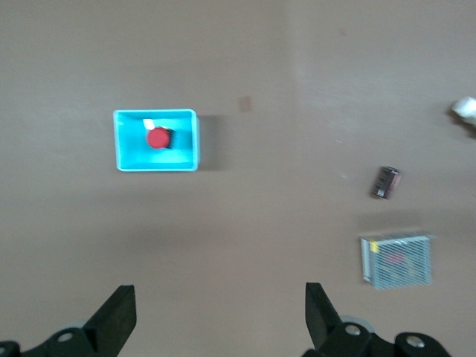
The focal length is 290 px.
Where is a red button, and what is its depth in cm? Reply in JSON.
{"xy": [158, 137], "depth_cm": 50.1}
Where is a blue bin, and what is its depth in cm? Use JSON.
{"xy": [136, 155], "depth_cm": 58.0}
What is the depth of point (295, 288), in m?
0.614
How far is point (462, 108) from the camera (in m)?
0.531
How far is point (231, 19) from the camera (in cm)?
54.4
